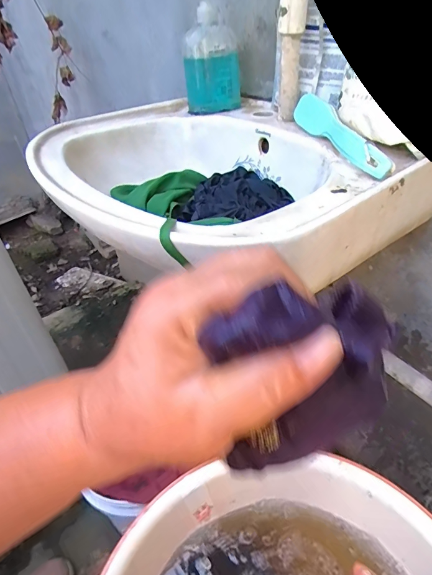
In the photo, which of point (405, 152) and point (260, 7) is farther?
point (260, 7)

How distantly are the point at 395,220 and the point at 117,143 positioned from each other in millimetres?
420

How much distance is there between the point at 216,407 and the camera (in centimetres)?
13.4

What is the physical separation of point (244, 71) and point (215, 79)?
0.074m

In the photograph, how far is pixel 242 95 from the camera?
2.059 ft

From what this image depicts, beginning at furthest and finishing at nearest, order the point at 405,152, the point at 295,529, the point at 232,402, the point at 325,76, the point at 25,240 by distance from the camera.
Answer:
the point at 25,240 > the point at 325,76 > the point at 295,529 > the point at 405,152 > the point at 232,402

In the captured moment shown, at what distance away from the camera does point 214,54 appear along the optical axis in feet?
1.829

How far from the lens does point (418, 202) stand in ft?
1.315

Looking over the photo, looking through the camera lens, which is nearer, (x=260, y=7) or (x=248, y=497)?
(x=248, y=497)

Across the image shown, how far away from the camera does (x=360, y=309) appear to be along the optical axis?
0.178 m

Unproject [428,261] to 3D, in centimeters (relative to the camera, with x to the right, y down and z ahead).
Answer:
(28.8, -3.6, 51.0)

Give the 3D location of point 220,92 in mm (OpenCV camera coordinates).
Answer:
(7, -304, 585)

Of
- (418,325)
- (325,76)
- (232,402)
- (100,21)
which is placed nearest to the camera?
(232,402)

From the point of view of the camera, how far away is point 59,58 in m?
1.007

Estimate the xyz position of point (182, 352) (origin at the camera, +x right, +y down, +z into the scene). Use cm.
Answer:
(-1.3, 2.5, 14.3)

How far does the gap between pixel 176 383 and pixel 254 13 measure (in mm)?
606

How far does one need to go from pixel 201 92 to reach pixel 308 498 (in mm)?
599

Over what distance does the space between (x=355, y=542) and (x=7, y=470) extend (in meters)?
0.426

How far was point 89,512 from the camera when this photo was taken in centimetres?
85.5

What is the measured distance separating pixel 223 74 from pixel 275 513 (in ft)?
2.049

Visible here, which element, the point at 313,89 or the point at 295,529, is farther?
the point at 313,89

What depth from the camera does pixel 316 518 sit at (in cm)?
45.8

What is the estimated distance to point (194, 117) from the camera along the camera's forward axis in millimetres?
604
